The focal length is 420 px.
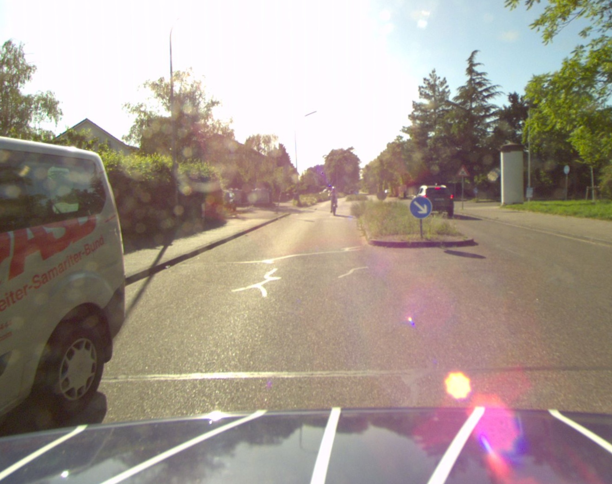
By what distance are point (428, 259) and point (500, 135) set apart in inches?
1965

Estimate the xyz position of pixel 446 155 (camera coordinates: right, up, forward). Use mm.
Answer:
(17205, 10453, 49482)

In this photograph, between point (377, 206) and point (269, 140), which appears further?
point (269, 140)

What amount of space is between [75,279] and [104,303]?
1.45 ft

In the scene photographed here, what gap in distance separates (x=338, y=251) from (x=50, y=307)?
862cm

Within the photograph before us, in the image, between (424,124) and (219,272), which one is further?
(424,124)

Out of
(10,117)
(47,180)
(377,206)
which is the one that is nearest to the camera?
(47,180)

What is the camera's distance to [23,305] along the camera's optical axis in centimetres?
282

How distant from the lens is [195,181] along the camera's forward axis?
19.0m

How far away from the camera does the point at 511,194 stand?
87.0 feet

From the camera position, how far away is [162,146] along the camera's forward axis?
3970cm

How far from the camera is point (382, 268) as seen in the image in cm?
877

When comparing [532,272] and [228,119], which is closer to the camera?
[532,272]

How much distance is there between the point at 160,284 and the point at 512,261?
735 cm

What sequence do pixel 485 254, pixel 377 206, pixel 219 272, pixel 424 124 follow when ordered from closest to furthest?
1. pixel 219 272
2. pixel 485 254
3. pixel 377 206
4. pixel 424 124

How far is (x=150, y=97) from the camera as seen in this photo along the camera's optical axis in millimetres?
40165

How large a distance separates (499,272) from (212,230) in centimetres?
1216

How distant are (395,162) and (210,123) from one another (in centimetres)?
2673

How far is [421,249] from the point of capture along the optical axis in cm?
1069

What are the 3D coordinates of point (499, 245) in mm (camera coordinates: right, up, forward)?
(5501, -98, 11661)

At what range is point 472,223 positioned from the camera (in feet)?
63.3

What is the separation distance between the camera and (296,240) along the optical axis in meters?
14.0

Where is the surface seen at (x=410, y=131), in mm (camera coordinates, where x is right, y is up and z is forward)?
(15631, 16486, 60629)
